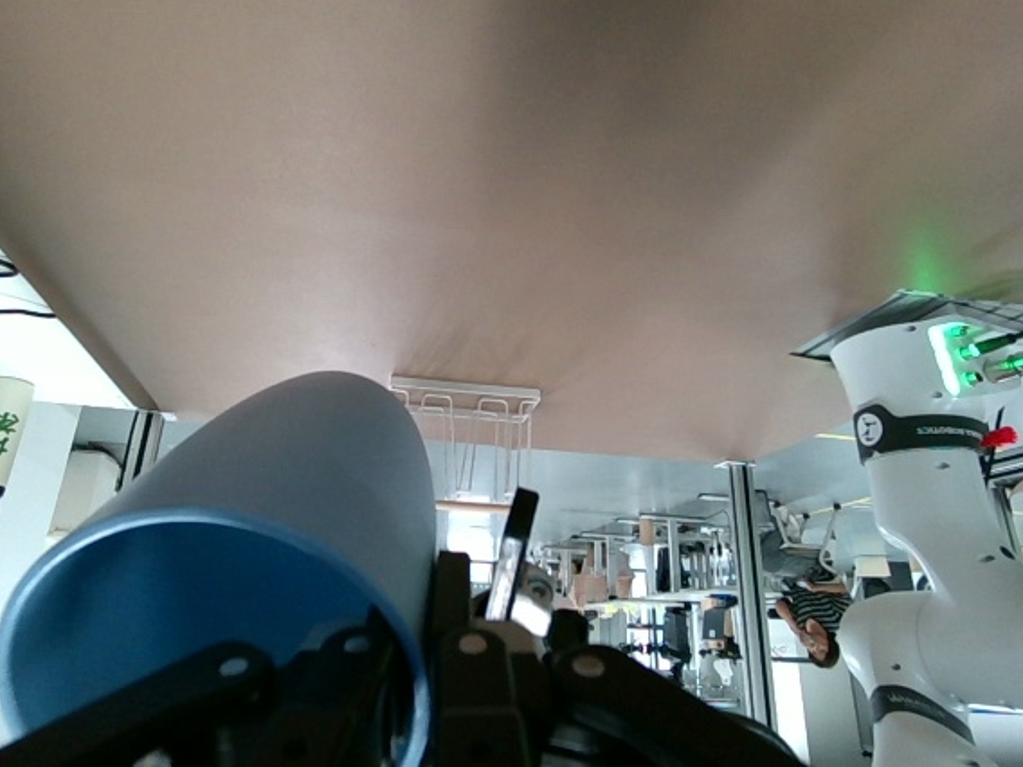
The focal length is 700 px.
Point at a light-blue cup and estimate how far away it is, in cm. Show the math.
Location: (285, 523)
Edges: (55, 546), (429, 571)
Size in pixels = sqrt((429 - 55)**2 + (571 - 546)**2) = 375 px
True size ~ 6.9 cm
Depth = focal length * true size / size in pixels = 700 * 6.9 / 375 = 12.9 cm
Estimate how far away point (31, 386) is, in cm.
115.9
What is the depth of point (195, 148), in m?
0.558
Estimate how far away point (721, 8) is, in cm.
41.3
